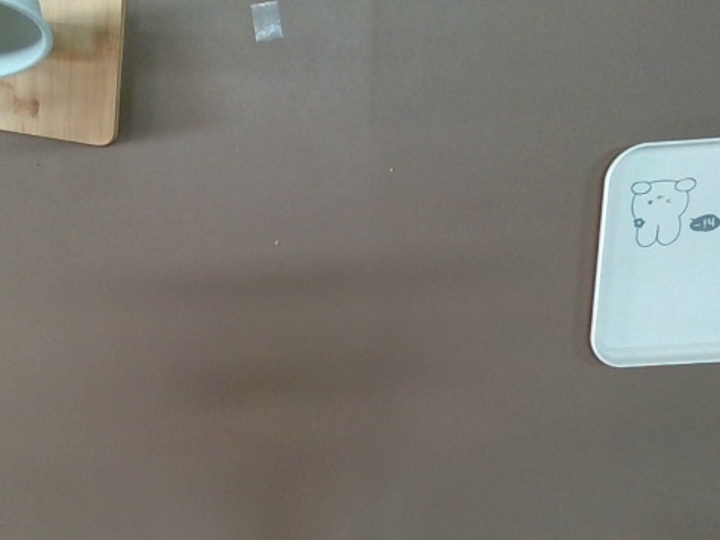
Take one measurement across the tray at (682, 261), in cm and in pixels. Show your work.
True size ~ 21.8 cm
Edge pixels: (679, 141), (679, 363)
Size in pixels = 363 - 141 = 222 px
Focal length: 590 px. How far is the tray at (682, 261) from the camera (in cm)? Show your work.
Depth = focal length * true size / size in pixels = 590 * 21.8 / 222 = 57.9 cm
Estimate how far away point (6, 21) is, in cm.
30.7
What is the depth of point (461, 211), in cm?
56.2
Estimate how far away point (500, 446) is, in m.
0.64
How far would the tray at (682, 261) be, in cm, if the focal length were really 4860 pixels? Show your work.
Depth = focal length * true size / size in pixels = 4860 * 21.8 / 222 = 477.2 cm
